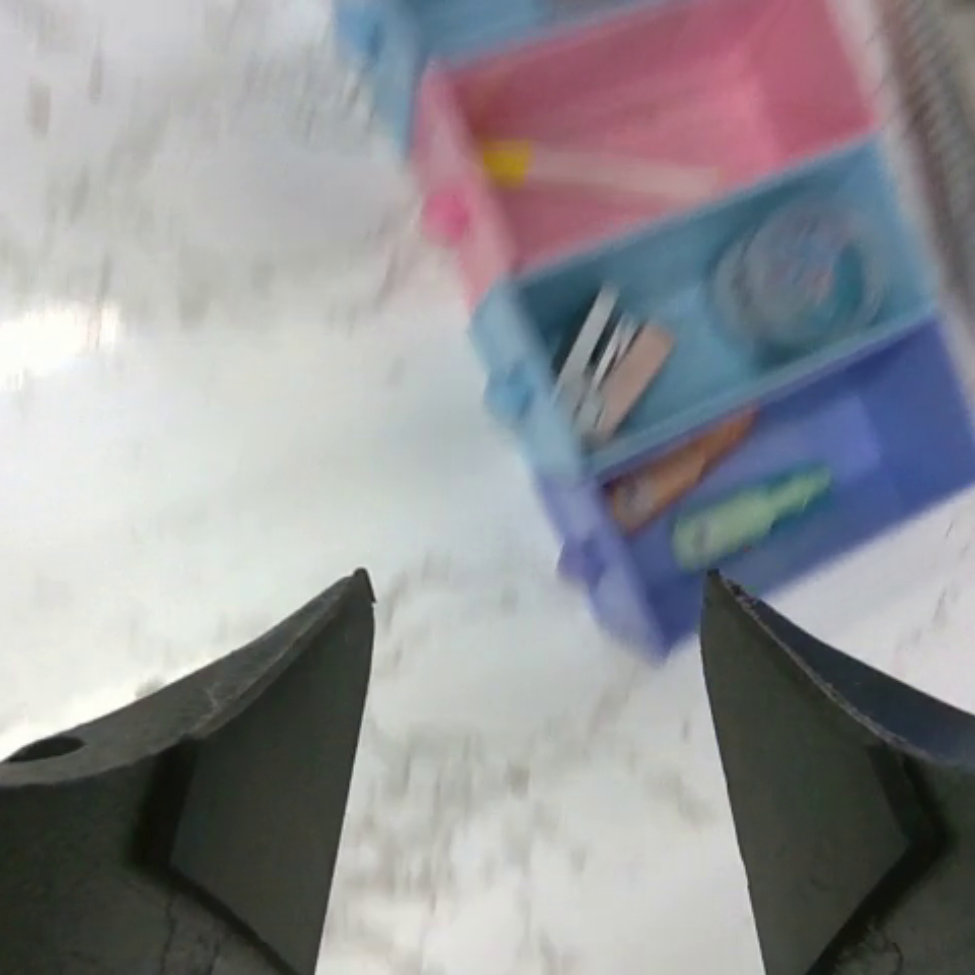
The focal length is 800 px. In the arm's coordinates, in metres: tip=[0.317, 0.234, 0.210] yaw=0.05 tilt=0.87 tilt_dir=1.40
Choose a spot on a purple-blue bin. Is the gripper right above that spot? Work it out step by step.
Purple-blue bin: at (884, 421)
Going straight down, the gripper lands at: (421, 528)
Offset right in the picture ≈ 0.216 m
Offset up in the picture ≈ 0.046 m
Picture right, in the arm's axes = (cos(yaw), sin(yaw)) = (cos(0.05), sin(0.05)) = (0.999, 0.050)
Picture up, in the arm's axes = (-sin(yaw), cos(yaw)) = (-0.050, 0.999)
Move = offset right × picture right + offset up × picture up = 0.216 × (0.999, 0.050) + 0.046 × (-0.050, 0.999) = (0.213, 0.057) m
New position = tip + move = (0.317, 0.234) + (0.213, 0.057) = (0.530, 0.291) m
Length of the move = √(0.213² + 0.057²) = 0.220 m
Lined up (within 0.02 m)? 0.220 ≥ 0.02, so no
